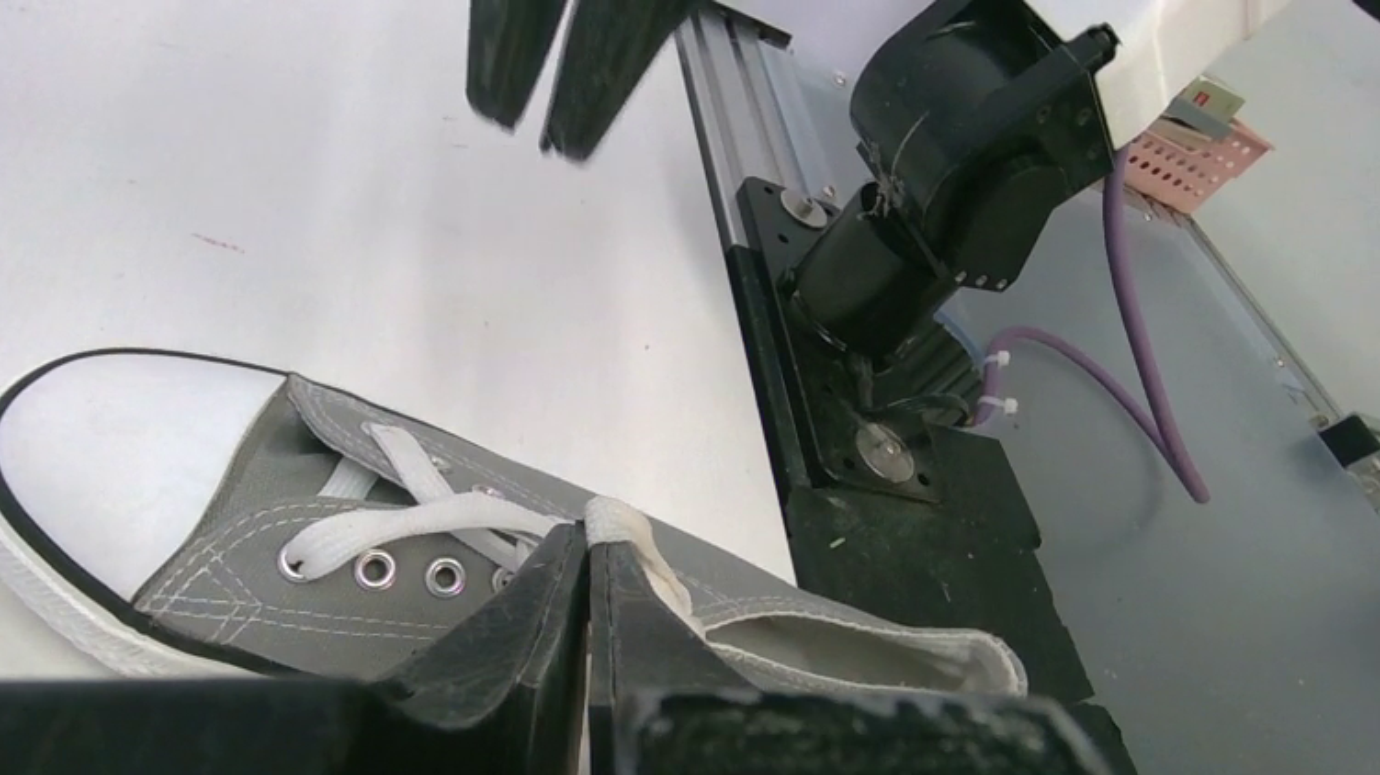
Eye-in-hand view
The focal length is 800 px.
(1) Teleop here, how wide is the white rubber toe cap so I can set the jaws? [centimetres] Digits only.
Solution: 5
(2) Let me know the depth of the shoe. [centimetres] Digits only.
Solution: 17
